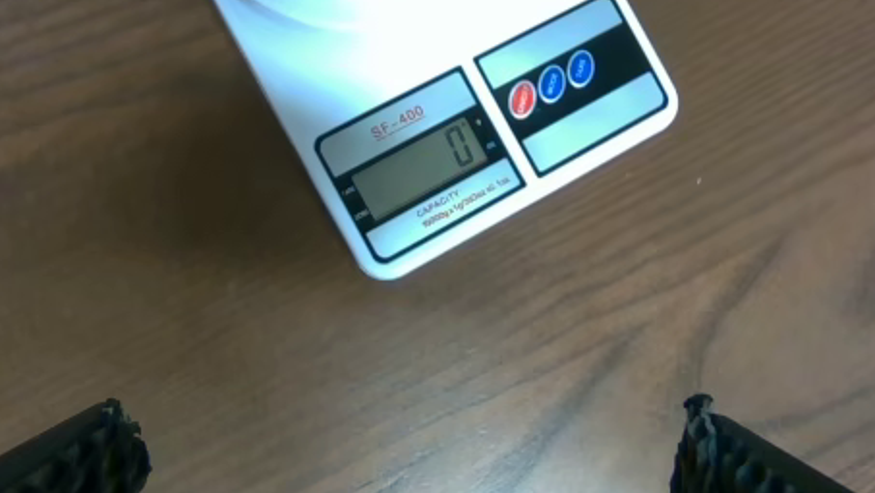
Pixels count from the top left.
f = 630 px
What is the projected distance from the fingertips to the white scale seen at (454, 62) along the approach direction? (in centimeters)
That'd be 18.5 centimeters.
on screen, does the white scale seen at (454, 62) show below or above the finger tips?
The white scale seen at (454, 62) appears above the finger tips in the picture.
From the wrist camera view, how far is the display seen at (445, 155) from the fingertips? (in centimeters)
16.6 centimeters.
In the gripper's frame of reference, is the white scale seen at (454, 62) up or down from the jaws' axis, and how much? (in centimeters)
Go 2.0 centimeters up.
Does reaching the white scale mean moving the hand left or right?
That's right.
